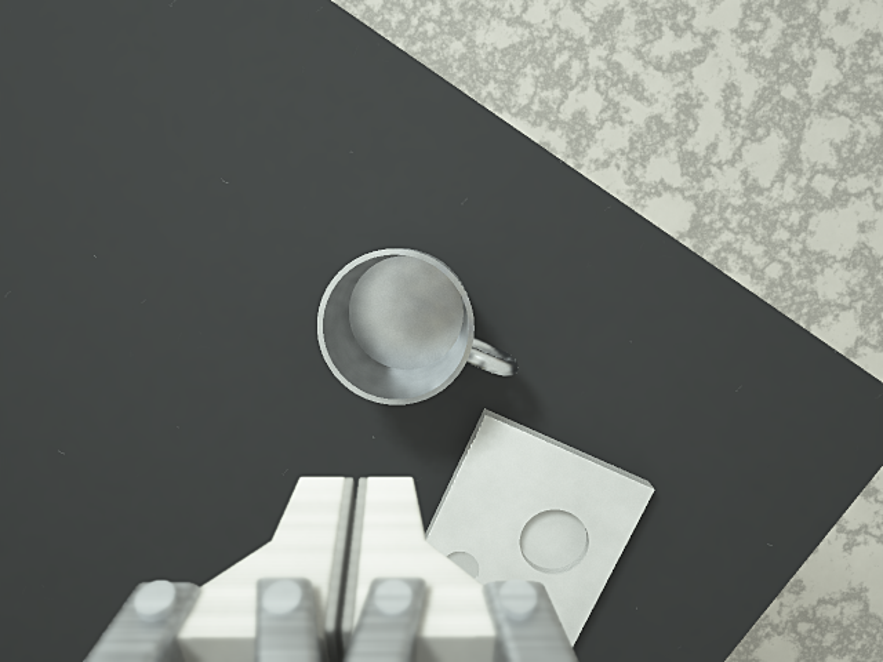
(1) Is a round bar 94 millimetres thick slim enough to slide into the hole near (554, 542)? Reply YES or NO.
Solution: NO.
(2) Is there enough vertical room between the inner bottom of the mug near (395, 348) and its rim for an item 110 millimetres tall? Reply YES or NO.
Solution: NO.
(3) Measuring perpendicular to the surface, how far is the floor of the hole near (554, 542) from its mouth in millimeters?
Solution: 9
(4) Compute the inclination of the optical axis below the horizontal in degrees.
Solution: 82
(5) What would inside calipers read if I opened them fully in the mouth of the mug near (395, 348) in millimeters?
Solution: 83
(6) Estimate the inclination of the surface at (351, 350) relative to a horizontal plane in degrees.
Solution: 87
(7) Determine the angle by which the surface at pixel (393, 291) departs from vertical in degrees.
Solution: 90
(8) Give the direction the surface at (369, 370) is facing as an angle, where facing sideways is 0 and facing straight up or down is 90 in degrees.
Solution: 2
